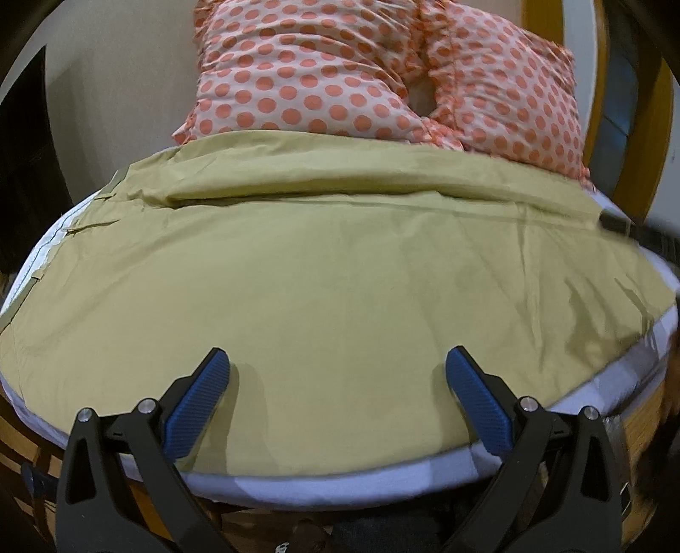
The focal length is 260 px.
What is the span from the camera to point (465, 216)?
21.4 cm

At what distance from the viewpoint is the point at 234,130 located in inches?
13.15

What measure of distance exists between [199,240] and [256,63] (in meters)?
0.35

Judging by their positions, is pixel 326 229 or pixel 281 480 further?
pixel 326 229

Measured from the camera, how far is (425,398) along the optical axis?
4.13 inches

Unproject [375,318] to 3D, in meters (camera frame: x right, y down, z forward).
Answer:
(0.019, 0.021, 0.137)

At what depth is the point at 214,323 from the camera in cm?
13.2

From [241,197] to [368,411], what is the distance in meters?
0.21

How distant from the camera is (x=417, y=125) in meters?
0.39

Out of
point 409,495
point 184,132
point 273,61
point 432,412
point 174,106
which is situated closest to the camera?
point 409,495

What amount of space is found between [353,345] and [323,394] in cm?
3.0

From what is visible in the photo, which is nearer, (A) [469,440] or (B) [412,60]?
(A) [469,440]

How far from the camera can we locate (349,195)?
0.23 m

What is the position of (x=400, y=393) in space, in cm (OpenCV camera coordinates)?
(2.8, 5.1, 10.7)

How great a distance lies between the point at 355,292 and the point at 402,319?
3.1 cm

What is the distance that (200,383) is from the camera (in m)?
0.08

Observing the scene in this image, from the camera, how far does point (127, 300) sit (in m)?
0.14

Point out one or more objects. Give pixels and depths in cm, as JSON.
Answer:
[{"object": "white mattress", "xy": [340, 481], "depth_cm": 8.1}]
